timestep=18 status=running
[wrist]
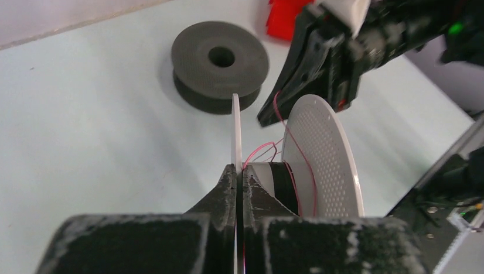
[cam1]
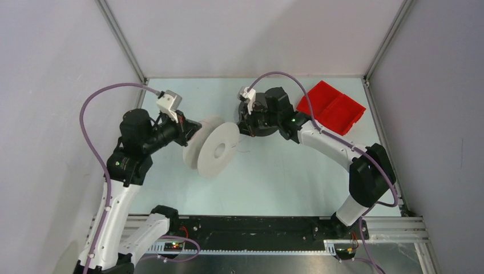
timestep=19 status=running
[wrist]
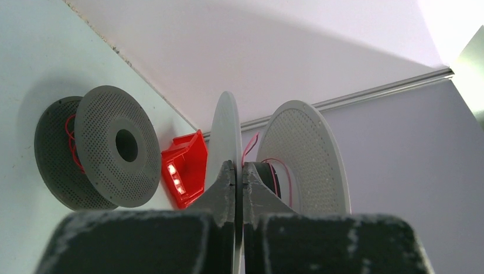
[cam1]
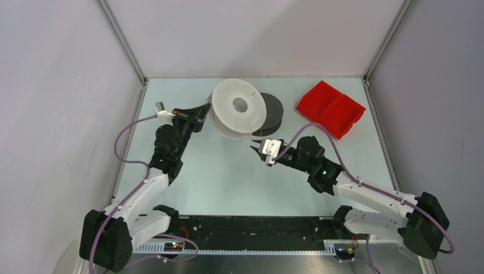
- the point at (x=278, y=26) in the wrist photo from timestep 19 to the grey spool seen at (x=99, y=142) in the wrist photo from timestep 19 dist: 47.0 centimetres
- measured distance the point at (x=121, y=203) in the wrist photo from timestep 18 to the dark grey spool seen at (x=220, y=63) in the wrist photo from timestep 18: 32.8 centimetres
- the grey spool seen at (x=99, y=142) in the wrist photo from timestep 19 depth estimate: 34.6 centimetres
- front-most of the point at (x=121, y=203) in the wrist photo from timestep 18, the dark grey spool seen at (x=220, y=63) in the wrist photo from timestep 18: the point at (x=121, y=203) in the wrist photo from timestep 18
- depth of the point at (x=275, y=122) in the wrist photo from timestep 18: 29.2 centimetres
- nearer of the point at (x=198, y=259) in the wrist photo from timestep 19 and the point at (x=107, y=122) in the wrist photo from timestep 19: the point at (x=198, y=259) in the wrist photo from timestep 19
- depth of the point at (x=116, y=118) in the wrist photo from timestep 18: 48.4 centimetres
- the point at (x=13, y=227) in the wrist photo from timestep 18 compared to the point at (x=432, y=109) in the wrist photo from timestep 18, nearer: the point at (x=13, y=227) in the wrist photo from timestep 18
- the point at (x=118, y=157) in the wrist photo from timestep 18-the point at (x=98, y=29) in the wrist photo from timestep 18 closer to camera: the point at (x=118, y=157) in the wrist photo from timestep 18
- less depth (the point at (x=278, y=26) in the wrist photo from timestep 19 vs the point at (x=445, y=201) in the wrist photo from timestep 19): the point at (x=278, y=26) in the wrist photo from timestep 19
